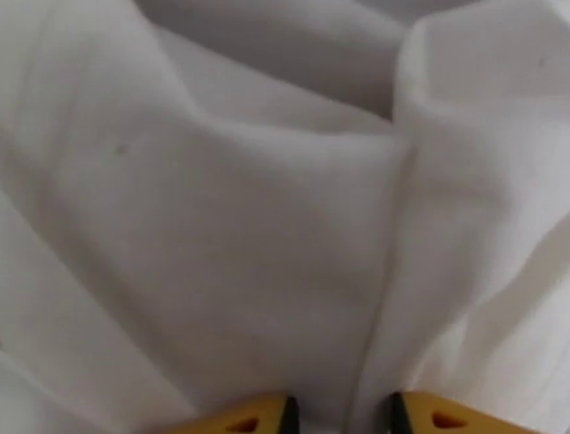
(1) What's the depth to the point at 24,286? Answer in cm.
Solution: 7.7cm
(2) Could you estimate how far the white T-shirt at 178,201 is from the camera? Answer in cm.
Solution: 8.7cm
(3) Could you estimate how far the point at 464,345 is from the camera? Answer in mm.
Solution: 103mm
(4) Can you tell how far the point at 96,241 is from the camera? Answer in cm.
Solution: 8.3cm
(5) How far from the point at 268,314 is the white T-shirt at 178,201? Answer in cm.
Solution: 2.5cm
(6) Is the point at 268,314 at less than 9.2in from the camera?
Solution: yes
